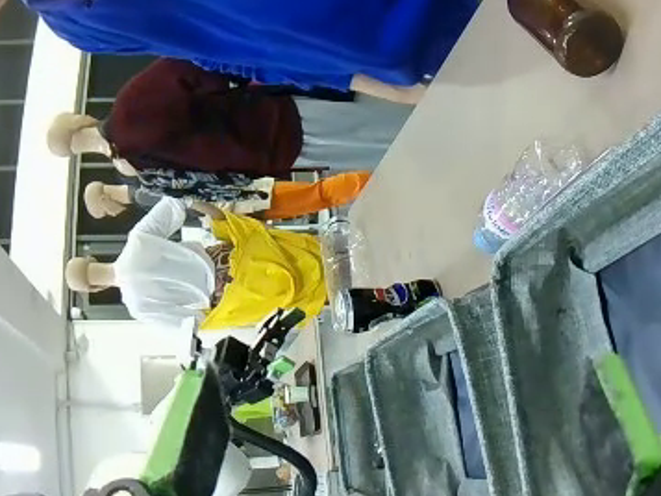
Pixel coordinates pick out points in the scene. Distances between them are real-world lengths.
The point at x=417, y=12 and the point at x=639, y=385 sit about 51.2 cm from each other.
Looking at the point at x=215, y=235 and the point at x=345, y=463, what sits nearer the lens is the point at x=345, y=463.
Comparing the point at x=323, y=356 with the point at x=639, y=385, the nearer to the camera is the point at x=639, y=385.
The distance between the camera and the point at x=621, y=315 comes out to 46.9 cm.
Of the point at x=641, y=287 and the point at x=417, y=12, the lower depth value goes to the point at x=641, y=287.
